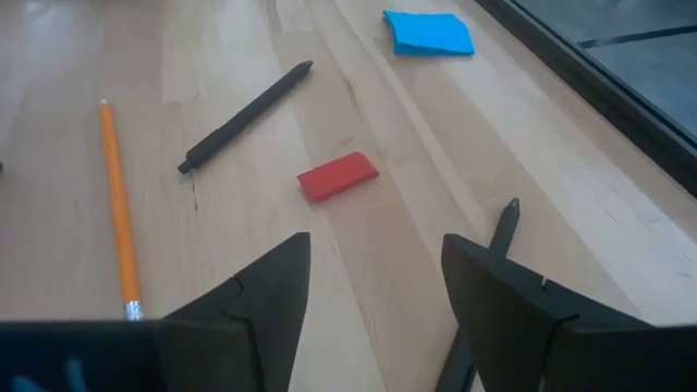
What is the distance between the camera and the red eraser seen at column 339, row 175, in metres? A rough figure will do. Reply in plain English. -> Along the camera's viewing axis, the red eraser seen at column 339, row 175 is 0.22 m out.
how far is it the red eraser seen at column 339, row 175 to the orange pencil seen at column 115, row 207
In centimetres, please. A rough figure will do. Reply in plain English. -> In the real scene, the red eraser seen at column 339, row 175 and the orange pencil seen at column 115, row 207 are separated by 13 cm, point to point.
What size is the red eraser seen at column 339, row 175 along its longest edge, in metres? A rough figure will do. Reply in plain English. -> Measured end to end, the red eraser seen at column 339, row 175 is approximately 0.05 m.
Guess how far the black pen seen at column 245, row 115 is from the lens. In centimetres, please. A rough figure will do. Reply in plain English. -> The depth of the black pen seen at column 245, row 115 is 25 cm.
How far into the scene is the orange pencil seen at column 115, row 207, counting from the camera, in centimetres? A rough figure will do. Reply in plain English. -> The z-distance from the camera to the orange pencil seen at column 115, row 207 is 20 cm.
